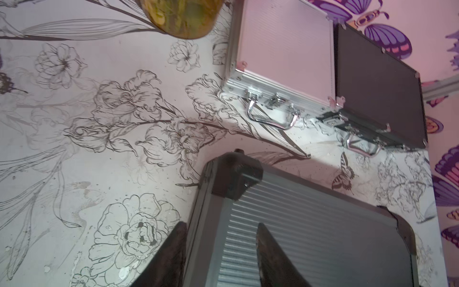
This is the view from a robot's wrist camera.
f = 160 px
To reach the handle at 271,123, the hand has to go right.
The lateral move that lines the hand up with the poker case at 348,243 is sixteen centimetres right.
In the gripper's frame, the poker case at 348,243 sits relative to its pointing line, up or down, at twelve centimetres down.
